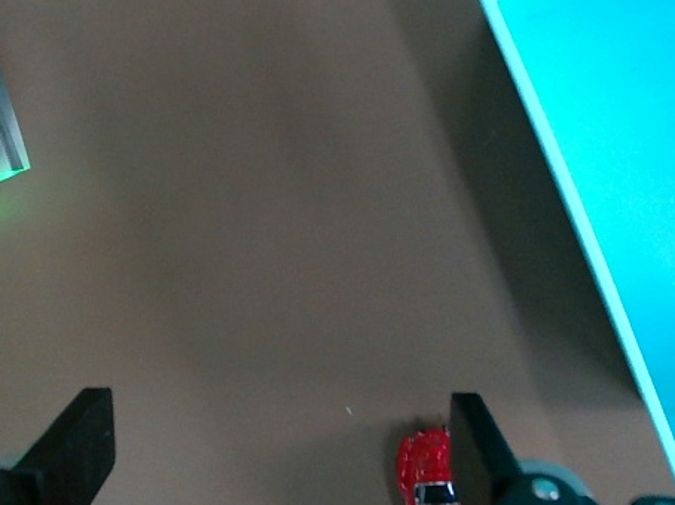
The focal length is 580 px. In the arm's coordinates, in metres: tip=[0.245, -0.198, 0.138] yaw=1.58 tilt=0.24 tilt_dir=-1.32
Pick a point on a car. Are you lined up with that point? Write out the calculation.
Car: pixel (425, 476)
Spot straight below the gripper: (365, 261)
Offset right in the image ≈ 0.035 m
Offset up in the image ≈ -0.105 m
Image right, in the arm's axes = (cos(yaw), sin(yaw)) = (cos(1.58), sin(1.58)) = (-0.009, 1.000)
Image up, in the arm's axes = (-sin(yaw), cos(yaw)) = (-1.000, -0.009)
Move = offset right * image right + offset up * image up = 0.035 * (-0.009, 1.000) + (-0.105) * (-1.000, -0.009) = (0.105, 0.036) m
Goal = tip + move = (0.245, -0.198) + (0.105, 0.036) = (0.350, -0.162) m
Distance to move = sqrt(0.105^2 + 0.036^2) = 0.111 m
Lined up (within 0.02 m)? 0.111 >= 0.02, so no
